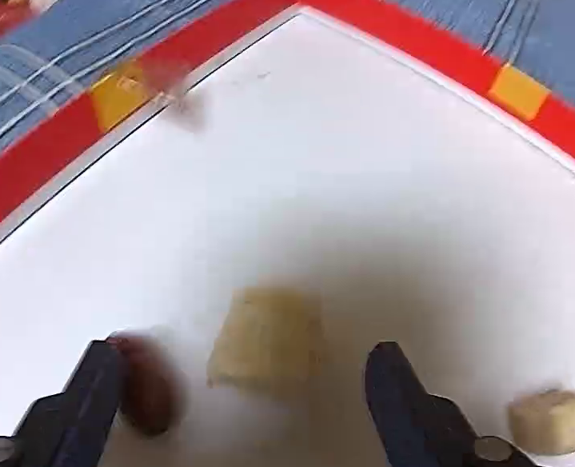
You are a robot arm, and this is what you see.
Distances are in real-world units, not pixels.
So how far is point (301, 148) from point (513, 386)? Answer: 0.116 m.
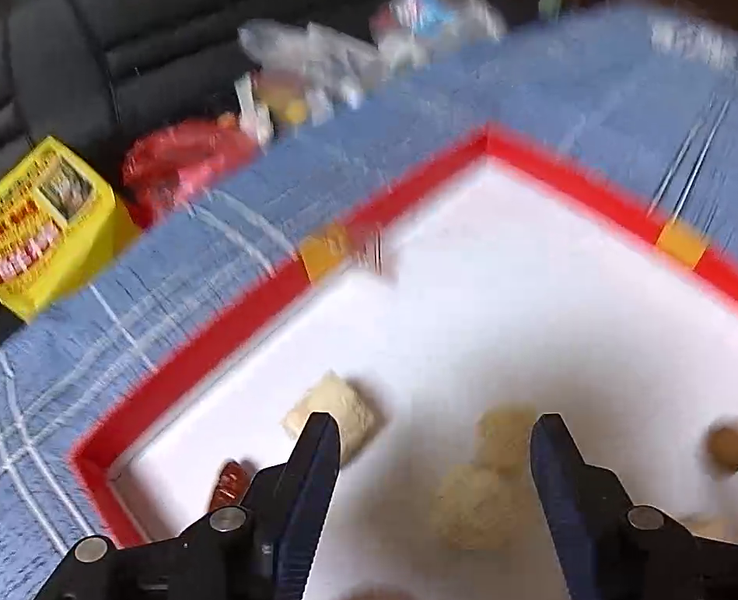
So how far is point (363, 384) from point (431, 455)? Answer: 0.039 m.
